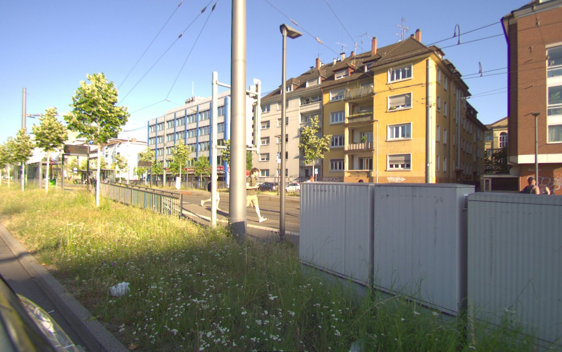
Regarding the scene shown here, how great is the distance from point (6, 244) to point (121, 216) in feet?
11.6

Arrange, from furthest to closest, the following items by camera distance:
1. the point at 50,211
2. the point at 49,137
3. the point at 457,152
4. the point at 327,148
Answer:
the point at 457,152, the point at 327,148, the point at 49,137, the point at 50,211

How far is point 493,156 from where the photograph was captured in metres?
73.9

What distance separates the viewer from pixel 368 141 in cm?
3829

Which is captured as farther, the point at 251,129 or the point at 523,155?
the point at 251,129

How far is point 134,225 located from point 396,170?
30226 mm

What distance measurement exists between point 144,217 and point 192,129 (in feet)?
198

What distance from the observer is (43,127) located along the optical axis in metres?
17.9

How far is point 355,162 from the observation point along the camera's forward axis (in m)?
39.3

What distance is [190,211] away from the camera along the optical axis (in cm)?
1213

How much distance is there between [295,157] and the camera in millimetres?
46267

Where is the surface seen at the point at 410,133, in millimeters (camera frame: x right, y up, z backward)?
(14780, 4472, -32199)

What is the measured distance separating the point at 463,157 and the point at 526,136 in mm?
19571

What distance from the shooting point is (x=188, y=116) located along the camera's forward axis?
2706 inches

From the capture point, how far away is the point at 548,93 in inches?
993

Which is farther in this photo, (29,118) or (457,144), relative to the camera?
(457,144)

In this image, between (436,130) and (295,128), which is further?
(295,128)

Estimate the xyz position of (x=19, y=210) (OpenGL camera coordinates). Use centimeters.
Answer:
(-1021, -138, -1160)

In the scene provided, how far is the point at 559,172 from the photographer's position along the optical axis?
25.2 m

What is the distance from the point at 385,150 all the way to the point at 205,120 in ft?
138

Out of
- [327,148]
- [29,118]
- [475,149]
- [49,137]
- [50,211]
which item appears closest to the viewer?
[50,211]

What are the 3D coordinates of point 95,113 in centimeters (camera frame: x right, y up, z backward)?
(-730, 239, -1175)

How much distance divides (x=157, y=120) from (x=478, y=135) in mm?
74485
